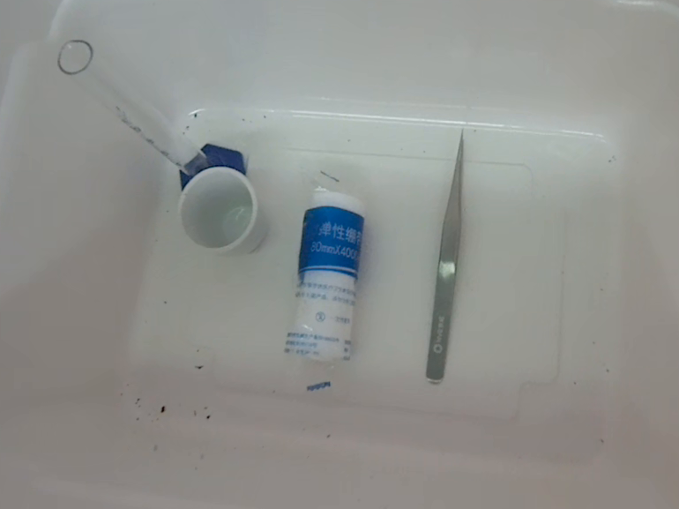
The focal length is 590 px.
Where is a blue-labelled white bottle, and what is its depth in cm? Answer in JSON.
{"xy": [332, 228], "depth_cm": 31.6}
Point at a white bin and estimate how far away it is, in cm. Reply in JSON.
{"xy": [15, 404], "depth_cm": 26.3}
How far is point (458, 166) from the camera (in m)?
0.348
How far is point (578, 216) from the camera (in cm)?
33.7
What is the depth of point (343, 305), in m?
0.314
